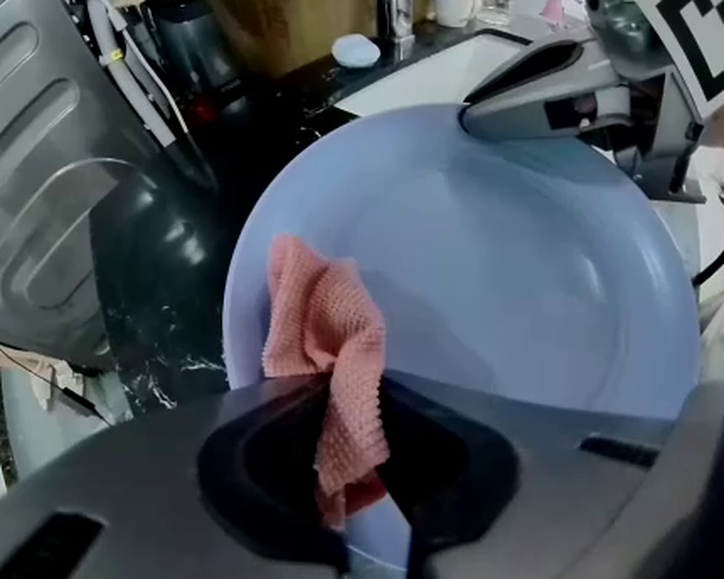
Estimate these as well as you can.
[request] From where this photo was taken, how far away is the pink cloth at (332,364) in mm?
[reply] 105mm
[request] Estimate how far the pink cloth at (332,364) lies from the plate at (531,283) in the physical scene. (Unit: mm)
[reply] 127mm
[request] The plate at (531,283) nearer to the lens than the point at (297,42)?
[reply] yep
